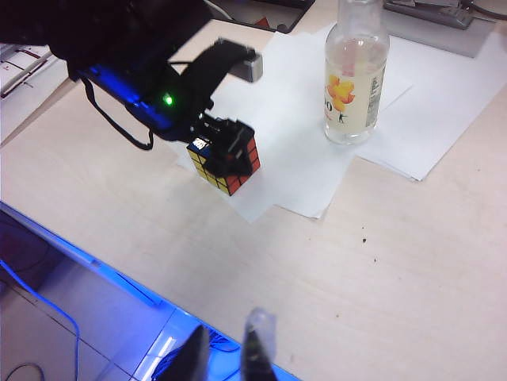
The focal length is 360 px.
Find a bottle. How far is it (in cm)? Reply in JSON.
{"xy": [354, 72], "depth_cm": 36.6}
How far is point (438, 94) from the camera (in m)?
0.48
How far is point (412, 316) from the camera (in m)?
0.34
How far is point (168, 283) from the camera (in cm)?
38.9
